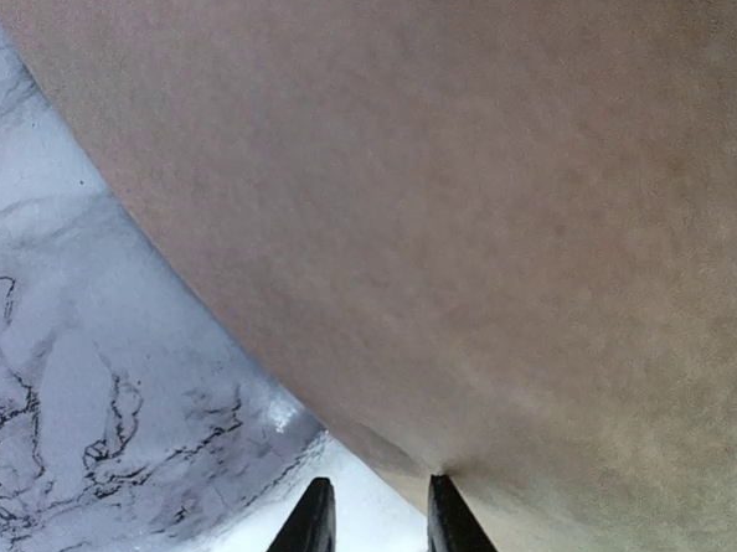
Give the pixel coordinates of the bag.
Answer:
(468, 218)

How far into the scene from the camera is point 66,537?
0.079m

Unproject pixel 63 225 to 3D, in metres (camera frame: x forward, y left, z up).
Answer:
(0.082, 0.073, 0.012)

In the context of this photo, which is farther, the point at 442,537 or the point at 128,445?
the point at 128,445

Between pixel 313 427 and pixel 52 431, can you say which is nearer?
pixel 52 431

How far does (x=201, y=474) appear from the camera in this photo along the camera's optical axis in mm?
99

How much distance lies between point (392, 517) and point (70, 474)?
0.341 feet

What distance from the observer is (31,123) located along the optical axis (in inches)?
2.96

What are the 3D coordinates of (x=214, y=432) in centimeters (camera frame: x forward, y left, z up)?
(10.1, 4.1, -4.1)

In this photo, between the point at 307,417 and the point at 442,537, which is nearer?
the point at 442,537

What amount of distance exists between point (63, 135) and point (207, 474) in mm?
95

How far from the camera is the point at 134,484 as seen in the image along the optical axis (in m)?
0.090

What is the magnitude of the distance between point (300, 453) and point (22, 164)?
4.25 inches

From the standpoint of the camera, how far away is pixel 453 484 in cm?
8.7

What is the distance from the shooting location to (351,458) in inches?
4.78

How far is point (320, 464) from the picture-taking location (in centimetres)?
11.6

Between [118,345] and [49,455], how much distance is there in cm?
3.7

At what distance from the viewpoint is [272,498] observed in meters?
0.109
